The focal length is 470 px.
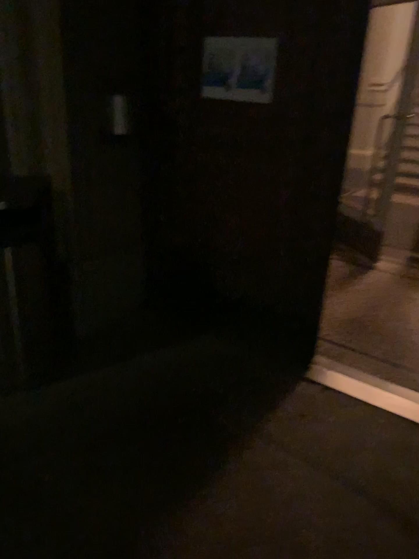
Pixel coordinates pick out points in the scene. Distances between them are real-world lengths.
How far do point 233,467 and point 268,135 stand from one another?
1.60 metres

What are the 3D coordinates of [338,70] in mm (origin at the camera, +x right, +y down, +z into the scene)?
(578, -906, 2076)

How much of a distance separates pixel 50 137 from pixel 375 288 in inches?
107

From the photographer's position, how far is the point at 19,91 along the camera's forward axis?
237 cm

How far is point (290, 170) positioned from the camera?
2.37 metres

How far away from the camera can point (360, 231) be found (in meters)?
4.12

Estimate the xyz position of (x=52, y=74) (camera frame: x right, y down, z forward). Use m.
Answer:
(-0.78, -0.99, 2.32)

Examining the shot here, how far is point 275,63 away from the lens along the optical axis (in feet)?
7.40

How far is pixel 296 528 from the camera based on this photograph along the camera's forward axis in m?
1.75

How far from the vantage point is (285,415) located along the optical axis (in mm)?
2316

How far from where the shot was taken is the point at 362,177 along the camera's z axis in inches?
157

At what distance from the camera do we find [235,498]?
185cm

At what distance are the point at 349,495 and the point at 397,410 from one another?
0.64 meters

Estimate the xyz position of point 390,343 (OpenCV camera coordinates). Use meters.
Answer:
(1.19, 0.45, 3.05)

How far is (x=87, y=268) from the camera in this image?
9.34ft

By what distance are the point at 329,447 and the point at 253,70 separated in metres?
1.85
